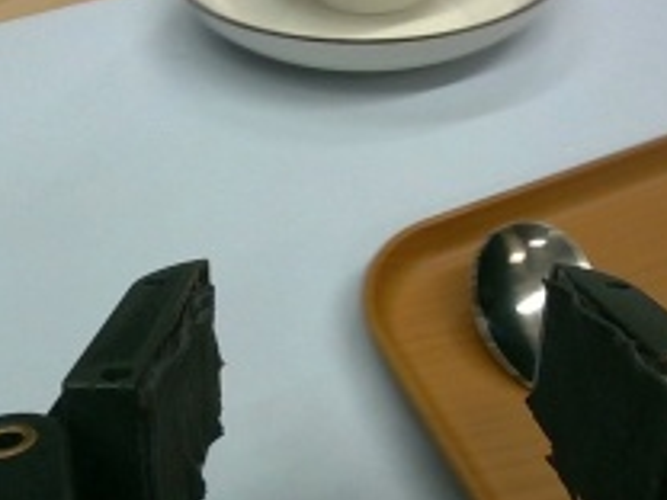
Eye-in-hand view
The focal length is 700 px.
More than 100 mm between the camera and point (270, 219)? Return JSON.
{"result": true}
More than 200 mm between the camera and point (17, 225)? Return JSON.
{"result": true}
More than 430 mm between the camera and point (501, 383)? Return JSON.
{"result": false}
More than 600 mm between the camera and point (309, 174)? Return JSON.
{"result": false}
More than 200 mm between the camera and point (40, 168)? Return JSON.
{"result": true}
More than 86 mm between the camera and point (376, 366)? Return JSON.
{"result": true}
